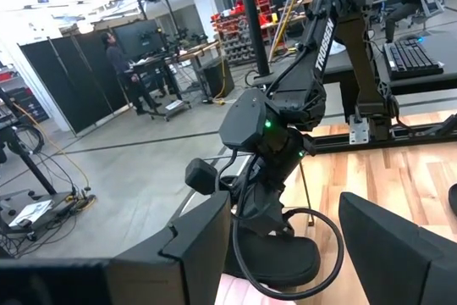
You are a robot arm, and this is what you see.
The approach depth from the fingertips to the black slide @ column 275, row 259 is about 9.7 in.
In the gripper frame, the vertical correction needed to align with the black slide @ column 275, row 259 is 9.5 in down.
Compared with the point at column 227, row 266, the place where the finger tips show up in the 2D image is higher.
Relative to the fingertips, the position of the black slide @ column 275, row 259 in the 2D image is lower.
